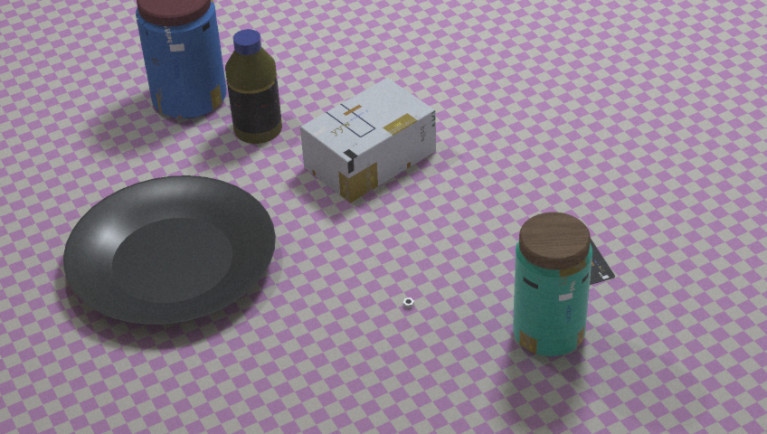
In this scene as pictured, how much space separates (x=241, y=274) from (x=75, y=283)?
0.168m

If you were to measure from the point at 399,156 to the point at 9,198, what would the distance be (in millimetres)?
432

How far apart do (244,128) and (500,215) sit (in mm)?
311

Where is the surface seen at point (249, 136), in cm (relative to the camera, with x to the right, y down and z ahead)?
(-15.2, -9.1, 166.0)

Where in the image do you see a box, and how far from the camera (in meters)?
(368, 139), 1.571 meters

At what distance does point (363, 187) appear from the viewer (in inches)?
62.49

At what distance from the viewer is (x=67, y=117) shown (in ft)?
5.621

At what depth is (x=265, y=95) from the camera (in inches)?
63.94

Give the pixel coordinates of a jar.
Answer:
(552, 284)

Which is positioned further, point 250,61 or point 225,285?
point 250,61

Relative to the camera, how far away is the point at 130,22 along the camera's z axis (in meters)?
1.847

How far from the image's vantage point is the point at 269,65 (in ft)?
5.295

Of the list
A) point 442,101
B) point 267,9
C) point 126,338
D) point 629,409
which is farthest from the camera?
point 267,9

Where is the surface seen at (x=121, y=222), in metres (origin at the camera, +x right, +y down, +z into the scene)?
(-0.280, 0.006, 1.564)

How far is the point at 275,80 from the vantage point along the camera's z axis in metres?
1.629

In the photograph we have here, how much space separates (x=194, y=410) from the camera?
4.547 feet

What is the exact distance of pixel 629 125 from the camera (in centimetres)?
166.6

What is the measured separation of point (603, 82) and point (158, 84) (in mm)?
518

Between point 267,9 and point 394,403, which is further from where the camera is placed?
point 267,9
